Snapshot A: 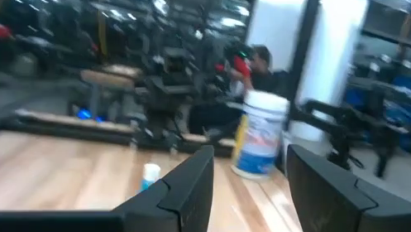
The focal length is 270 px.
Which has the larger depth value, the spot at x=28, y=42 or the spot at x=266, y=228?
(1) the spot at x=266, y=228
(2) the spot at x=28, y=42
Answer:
(2)
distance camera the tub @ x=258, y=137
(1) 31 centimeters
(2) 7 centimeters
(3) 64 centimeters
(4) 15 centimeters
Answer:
(3)
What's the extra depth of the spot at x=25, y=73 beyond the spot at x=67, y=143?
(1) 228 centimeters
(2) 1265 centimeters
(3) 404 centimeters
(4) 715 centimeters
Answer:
(3)
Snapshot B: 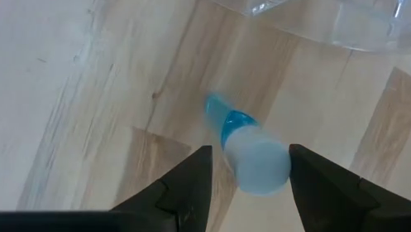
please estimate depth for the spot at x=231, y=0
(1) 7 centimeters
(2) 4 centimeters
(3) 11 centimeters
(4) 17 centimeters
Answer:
(4)
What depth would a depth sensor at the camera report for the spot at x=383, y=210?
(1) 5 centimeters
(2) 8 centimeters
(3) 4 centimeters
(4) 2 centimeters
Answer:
(1)
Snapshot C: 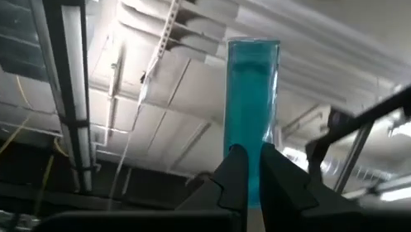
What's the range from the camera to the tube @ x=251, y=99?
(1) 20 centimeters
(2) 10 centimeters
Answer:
(2)
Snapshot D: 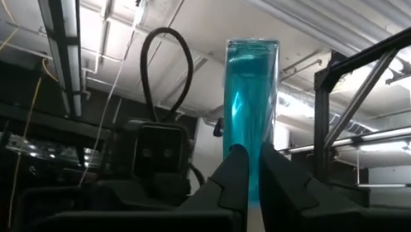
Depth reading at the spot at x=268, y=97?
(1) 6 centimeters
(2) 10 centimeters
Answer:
(2)
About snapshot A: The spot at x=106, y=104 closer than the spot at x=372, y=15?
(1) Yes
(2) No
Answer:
(1)
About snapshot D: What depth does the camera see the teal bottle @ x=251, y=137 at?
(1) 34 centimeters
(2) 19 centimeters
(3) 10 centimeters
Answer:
(3)
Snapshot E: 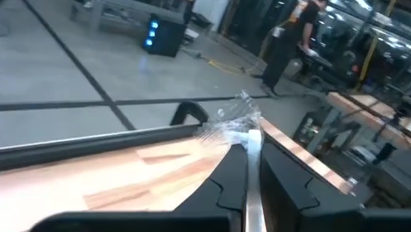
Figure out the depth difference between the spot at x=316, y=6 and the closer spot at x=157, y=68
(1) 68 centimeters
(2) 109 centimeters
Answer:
(2)
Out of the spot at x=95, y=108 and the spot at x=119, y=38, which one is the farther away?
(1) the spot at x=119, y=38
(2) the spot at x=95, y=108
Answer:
(1)
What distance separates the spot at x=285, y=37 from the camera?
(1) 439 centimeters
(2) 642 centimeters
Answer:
(1)
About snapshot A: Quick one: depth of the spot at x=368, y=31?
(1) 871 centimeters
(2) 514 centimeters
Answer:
(2)
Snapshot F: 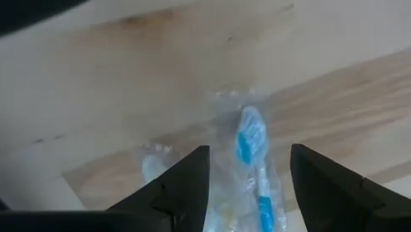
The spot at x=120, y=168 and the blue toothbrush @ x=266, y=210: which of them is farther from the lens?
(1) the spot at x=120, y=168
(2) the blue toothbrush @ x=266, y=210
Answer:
(2)
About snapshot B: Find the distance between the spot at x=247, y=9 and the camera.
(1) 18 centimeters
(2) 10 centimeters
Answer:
(1)
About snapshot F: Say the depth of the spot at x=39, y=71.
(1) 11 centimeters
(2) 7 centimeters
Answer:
(1)
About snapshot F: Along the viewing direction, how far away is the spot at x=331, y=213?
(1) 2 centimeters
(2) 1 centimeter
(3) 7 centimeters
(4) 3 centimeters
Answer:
(3)
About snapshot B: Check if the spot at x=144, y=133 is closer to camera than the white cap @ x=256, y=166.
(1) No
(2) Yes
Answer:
(1)
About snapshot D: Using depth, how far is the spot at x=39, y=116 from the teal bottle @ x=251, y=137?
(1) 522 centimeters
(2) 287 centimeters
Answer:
(1)
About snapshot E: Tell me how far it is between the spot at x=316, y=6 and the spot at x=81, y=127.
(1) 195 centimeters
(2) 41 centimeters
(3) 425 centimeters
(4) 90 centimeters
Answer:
(3)
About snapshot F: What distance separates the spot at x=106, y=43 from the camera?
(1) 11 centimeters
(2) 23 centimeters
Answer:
(1)
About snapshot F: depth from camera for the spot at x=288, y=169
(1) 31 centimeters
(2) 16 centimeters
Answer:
(2)
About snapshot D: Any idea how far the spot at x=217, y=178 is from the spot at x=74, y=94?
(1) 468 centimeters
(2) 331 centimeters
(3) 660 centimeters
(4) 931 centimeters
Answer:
(2)
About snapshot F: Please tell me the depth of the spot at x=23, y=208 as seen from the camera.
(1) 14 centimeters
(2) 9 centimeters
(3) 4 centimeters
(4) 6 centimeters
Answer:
(1)
